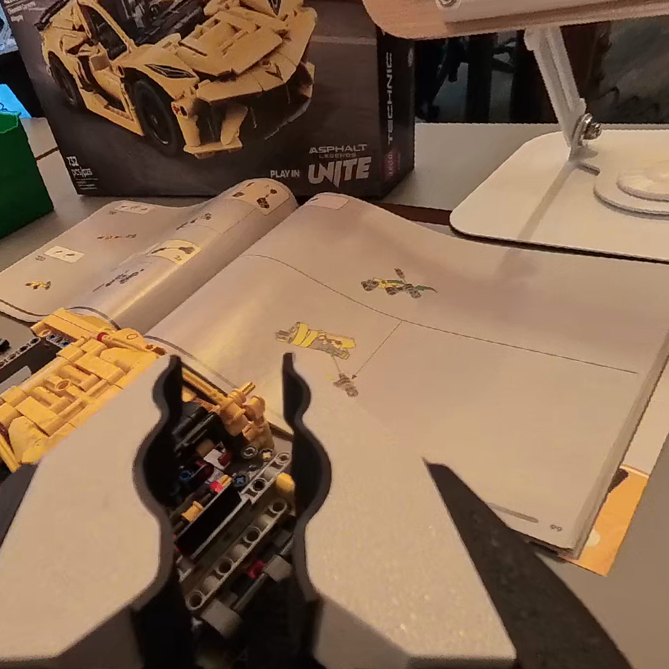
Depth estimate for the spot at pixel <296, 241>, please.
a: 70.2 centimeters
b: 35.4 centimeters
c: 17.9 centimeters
b
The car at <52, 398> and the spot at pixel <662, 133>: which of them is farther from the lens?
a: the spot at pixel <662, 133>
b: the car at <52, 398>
a
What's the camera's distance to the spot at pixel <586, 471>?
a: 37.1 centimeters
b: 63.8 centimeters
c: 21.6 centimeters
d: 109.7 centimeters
c
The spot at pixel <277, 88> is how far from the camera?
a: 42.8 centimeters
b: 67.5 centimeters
a
